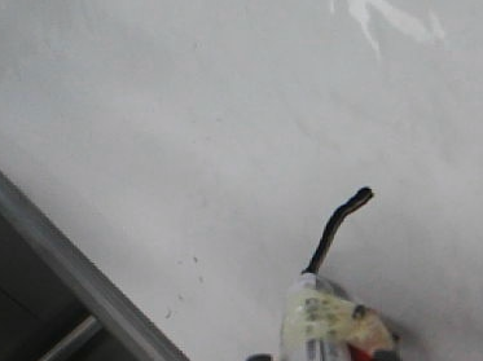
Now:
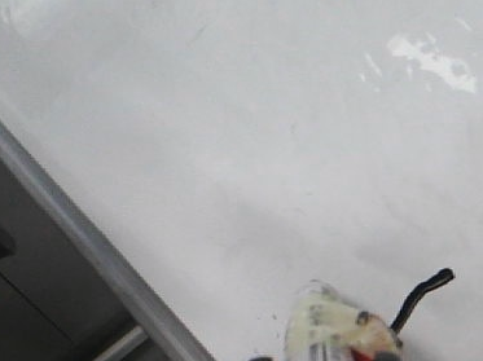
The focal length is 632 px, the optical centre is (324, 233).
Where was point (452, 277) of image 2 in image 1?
[371, 195]
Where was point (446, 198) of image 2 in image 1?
[359, 107]
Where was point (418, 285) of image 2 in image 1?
[338, 208]
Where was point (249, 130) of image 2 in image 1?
[150, 54]
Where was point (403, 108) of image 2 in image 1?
[307, 8]
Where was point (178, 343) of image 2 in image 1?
[99, 299]
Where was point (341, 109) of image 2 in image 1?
[242, 18]
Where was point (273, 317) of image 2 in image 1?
[193, 261]
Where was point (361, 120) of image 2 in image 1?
[265, 29]
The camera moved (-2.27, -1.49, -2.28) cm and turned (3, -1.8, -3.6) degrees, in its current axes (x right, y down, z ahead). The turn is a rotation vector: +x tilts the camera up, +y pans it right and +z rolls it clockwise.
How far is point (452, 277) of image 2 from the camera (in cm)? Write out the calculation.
Same point in image 1: (371, 195)
Lens distortion: small
With the camera's turn undone = (371, 195) rotated by (-3, 1.8, 3.6) degrees = (392, 232)
Disparity in x = 392 - 452 = -60 px
Pixels from centre = 392 - 324 = 68 px
Depth = (focal length × move right - pixels from centre × move ahead) / disparity = (632 × (-2.27) - 68 × (-2.28)) / (-60) = (-1434.64 - (-155.04)) / (-60) = -1279.6 / (-60) = 21.3 cm
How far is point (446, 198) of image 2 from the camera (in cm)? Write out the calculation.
Same point in image 1: (359, 107)
Lens distortion: small
With the camera's turn undone = (359, 107) rotated by (-3, 1.8, 3.6) degrees = (385, 144)
Disparity in x = 385 - 446 = -61 px
Pixels from centre = 385 - 324 = 61 px
Depth = (focal length × move right - pixels from centre × move ahead) / disparity = (632 × (-2.27) - 61 × (-2.28)) / (-61) = (-1434.64 - (-139.08)) / (-61) = -1295.56 / (-61) = 21.2 cm
